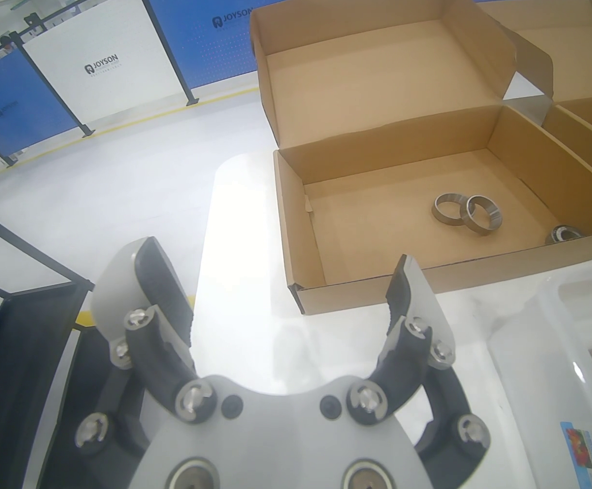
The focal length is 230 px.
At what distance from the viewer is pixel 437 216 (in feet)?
0.950

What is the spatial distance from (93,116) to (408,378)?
3.862m

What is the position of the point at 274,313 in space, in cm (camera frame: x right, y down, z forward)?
(-2.4, 7.7, 25.6)

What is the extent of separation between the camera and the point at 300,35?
1.210 feet

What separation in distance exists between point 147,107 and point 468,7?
329.7cm

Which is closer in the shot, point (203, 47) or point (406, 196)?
point (406, 196)

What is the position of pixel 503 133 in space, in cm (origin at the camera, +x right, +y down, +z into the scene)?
(28.4, -15.2, 31.1)

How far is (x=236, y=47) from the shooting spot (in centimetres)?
224.1

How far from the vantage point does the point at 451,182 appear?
321mm

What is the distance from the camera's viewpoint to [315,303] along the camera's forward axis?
8.74 inches

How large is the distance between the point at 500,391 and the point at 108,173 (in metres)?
2.685

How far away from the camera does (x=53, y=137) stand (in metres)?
2.650

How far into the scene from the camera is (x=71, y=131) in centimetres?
264.0

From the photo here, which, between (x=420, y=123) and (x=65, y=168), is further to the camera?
(x=65, y=168)

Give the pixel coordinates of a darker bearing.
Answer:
(565, 231)

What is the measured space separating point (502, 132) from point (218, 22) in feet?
9.230

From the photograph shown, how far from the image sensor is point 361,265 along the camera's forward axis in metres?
0.271

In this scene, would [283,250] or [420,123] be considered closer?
[283,250]
